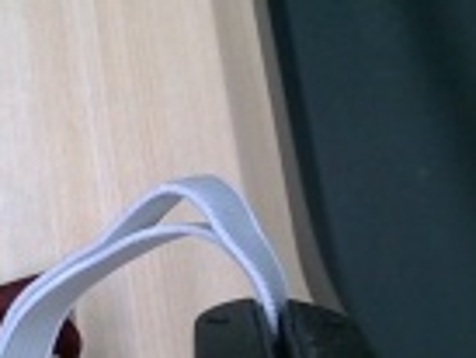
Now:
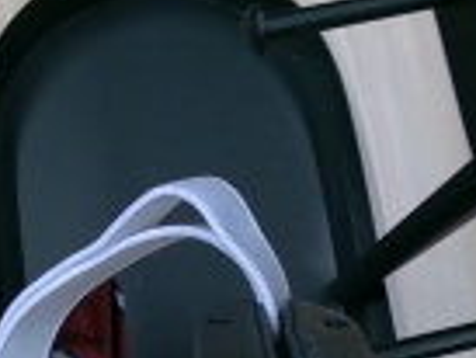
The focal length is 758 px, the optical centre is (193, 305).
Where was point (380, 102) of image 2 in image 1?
out of view
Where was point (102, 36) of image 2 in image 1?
out of view
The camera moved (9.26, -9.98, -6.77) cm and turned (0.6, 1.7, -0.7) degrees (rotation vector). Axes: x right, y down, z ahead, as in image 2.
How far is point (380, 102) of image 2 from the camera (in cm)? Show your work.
Match in image 1: out of view, so can't triangulate
Depth ≈ 34.2 cm
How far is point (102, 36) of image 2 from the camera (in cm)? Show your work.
Match in image 1: out of view, so can't triangulate
Depth ≈ 33.6 cm
